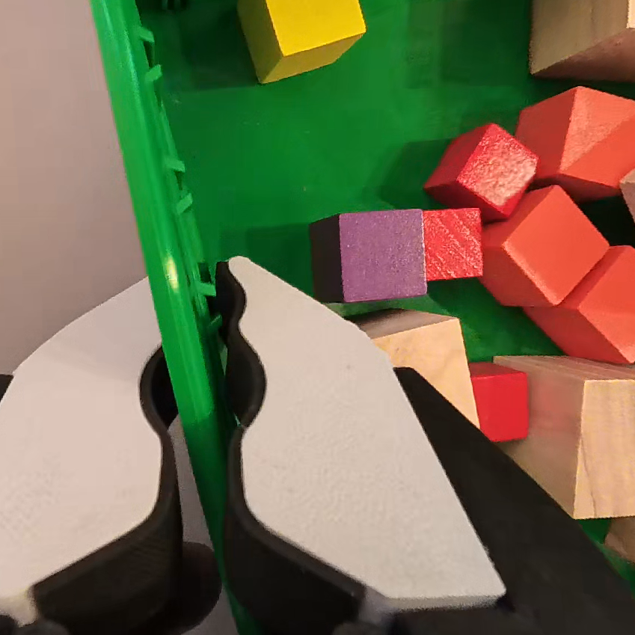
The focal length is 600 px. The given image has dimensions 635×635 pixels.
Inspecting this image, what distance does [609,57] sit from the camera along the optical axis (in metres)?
0.195

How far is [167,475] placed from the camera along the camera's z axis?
0.074 meters

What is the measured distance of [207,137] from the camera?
179 millimetres

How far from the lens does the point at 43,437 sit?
0.249 feet

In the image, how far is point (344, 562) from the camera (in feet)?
0.224

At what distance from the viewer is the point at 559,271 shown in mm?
191

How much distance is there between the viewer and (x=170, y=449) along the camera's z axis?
0.078m

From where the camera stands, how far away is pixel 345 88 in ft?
0.627

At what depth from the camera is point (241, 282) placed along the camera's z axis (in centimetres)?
11.5
